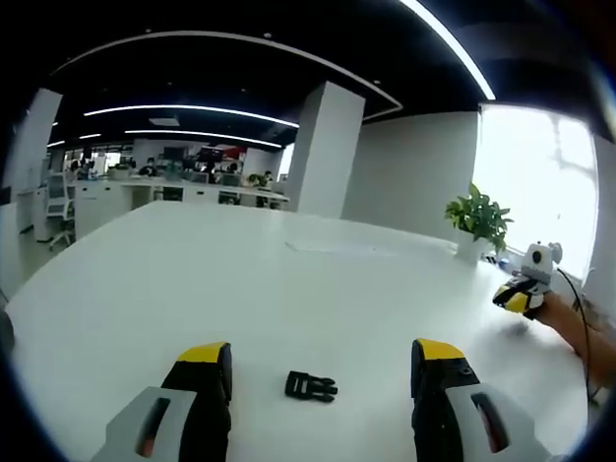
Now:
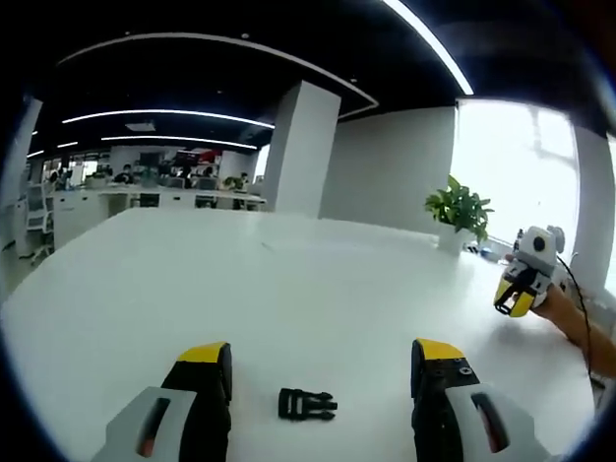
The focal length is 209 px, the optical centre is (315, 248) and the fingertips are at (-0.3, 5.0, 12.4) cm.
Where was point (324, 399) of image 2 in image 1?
[327, 384]
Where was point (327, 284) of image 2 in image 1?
[343, 284]
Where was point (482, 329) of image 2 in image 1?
[491, 336]
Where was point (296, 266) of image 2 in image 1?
[315, 266]
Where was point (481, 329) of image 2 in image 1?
[490, 336]
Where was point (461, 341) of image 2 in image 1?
[468, 345]
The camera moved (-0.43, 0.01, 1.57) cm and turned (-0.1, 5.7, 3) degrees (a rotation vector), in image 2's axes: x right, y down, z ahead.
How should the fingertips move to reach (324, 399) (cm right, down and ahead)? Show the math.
Same point in image 1: (327, 384)
Lens distortion: too large to triangulate
Depth by eye ≈ 9.5 cm
Right of the camera ≈ 0.5 cm
Down from the camera ≈ 8.5 cm
From the fingertips = (right, down, depth) - fingertips = (0.5, 8.5, 9.5) - (-0.3, 5.0, 12.4) = (0.8, 3.5, -2.9) cm
Would closing now pinch that exact spot? no
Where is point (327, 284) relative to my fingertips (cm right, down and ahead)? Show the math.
Same point in image 1: (343, 284)
Lens distortion: small
Corrected for the turn = (343, 284) rotated by (0.1, -5.7, -3) degrees = (324, 282)
Parallax in x = 324 - 327 = -3 px, too small to triangulate
Depth by eye ≈ 27.1 cm
Right of the camera = (x - centre x) · depth / focal length = (327 - 315) · 27.1 / 209 = 1.6 cm
Down from the camera = (y - centre y) · depth / focal length = (284 - 248) · 27.1 / 209 = 4.7 cm
From the fingertips = (right, down, depth) - fingertips = (1.6, 4.7, 27.1) - (-0.3, 5.0, 12.4) = (1.9, -0.3, 14.7) cm
Would closing now pinch that exact spot? no
